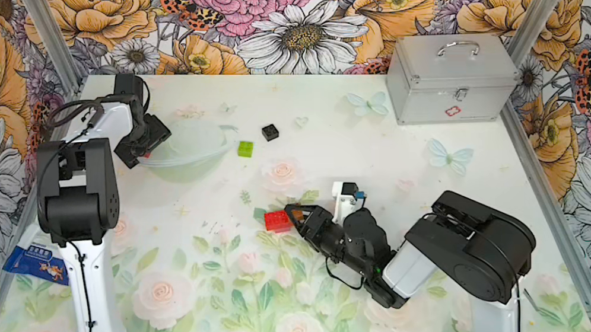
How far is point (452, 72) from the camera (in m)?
1.05
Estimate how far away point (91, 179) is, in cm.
60.2
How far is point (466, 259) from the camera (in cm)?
52.1
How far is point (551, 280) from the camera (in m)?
0.89
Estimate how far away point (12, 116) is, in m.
0.99
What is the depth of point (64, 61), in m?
1.20
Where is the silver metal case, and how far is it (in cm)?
(450, 78), 105.3 cm
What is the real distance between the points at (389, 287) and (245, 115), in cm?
57.6
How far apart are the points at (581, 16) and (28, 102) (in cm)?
125.5
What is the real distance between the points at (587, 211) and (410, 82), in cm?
45.6
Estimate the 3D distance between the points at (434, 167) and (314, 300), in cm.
43.1
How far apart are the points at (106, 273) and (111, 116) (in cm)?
24.7
